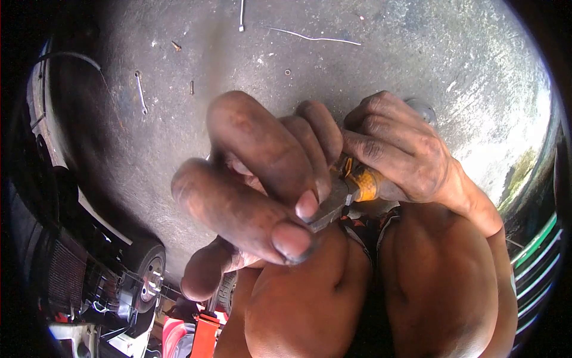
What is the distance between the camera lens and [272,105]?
0.386m

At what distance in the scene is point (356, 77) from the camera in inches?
12.31

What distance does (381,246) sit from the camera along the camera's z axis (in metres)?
0.307

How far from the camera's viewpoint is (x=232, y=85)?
35.6 centimetres

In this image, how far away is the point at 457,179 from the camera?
0.435 ft

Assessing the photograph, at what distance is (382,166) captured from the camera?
0.349 feet

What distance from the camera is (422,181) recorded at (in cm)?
9.9

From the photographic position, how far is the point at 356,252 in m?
0.298
